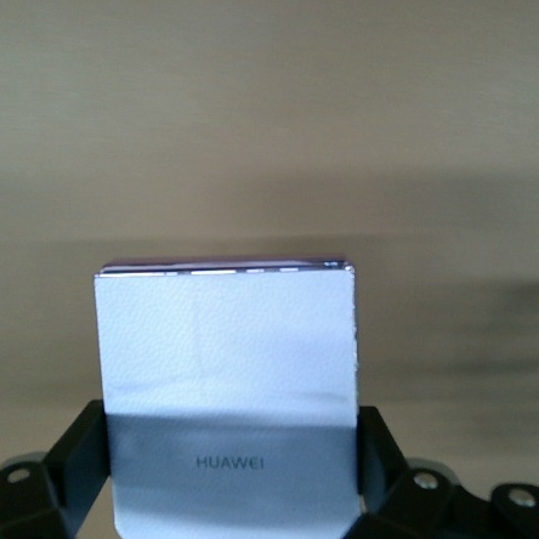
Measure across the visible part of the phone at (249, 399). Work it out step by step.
Physical span ≈ 7.1 cm
Opposite edges: (104, 402), (356, 397)
Span in the image = √((356 - 104)² + (402 - 397)²) = 252 px
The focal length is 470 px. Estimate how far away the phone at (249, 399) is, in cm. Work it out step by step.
Depth = focal length × physical span / span in the image = 470 × 7.1 / 252 = 13.2 cm
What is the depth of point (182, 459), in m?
0.13
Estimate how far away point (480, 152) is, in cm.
22.9
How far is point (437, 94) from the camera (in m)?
0.22
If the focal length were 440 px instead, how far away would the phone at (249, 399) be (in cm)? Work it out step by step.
Depth = focal length × physical span / span in the image = 440 × 7.1 / 252 = 12.4 cm
